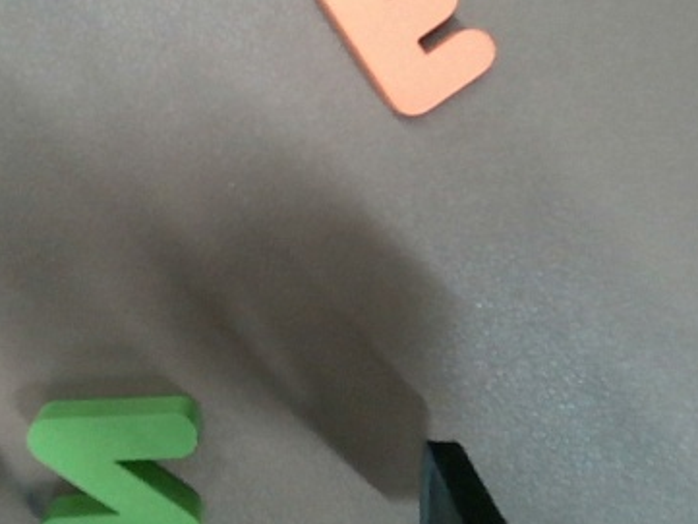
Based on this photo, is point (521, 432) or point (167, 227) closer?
point (167, 227)

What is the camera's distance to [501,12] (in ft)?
0.453

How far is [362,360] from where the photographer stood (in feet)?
0.499

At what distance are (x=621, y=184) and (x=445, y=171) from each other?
1.36 inches

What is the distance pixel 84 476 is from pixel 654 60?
0.437 ft

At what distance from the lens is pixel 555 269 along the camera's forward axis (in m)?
0.153

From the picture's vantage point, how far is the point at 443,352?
154 mm

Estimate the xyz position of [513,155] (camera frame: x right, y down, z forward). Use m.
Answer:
(0.031, -0.020, 0.146)

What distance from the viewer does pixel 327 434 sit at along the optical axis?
155 millimetres

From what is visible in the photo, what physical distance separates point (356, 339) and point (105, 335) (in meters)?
0.049

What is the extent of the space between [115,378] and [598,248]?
98mm

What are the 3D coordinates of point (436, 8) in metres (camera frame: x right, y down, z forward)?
(0.015, -0.044, 0.129)

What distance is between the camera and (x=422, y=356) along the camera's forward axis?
0.154 m

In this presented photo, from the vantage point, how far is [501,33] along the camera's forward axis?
13.9 cm

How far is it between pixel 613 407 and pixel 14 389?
12.1 centimetres

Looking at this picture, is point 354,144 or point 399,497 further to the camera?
point 399,497

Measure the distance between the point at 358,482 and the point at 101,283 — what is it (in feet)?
0.218

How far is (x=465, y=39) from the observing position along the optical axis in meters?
0.131

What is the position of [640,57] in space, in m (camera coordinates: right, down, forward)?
(0.054, -0.039, 0.145)

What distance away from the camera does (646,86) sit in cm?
14.6

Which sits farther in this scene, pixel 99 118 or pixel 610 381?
pixel 610 381
